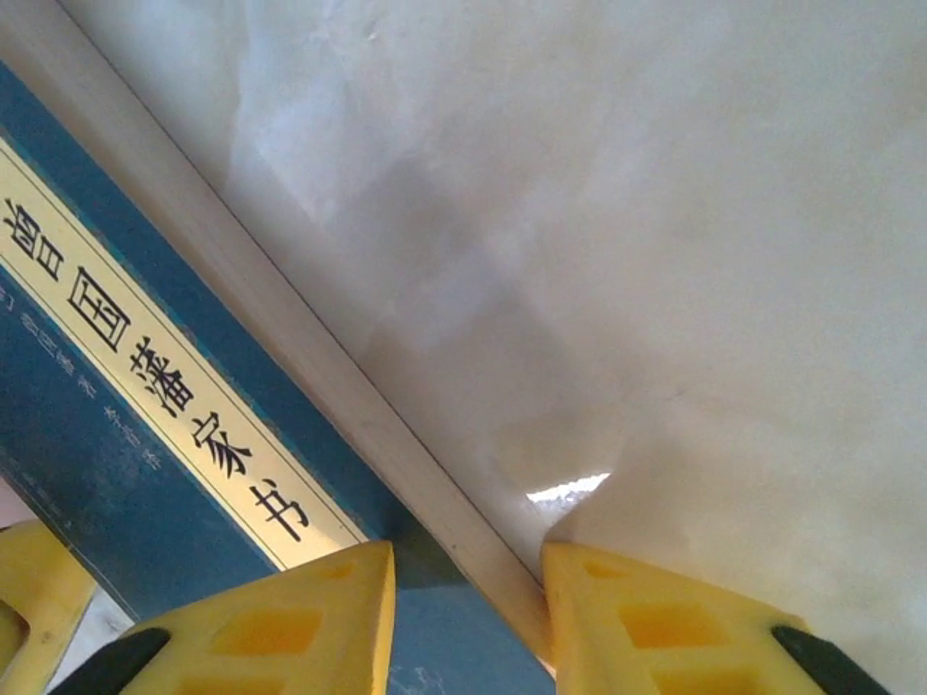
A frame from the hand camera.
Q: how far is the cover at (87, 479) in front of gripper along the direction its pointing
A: 34 mm.
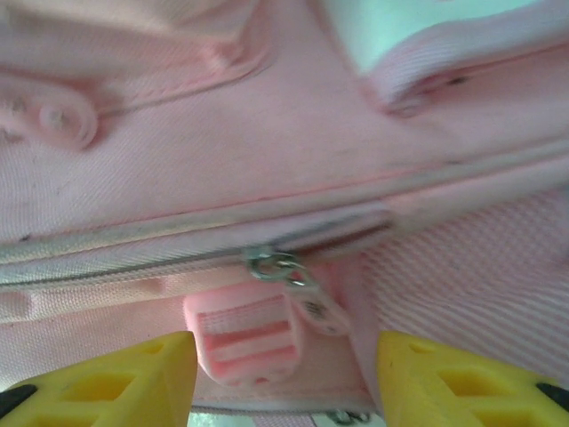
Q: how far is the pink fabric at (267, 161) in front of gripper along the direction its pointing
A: 38 mm.
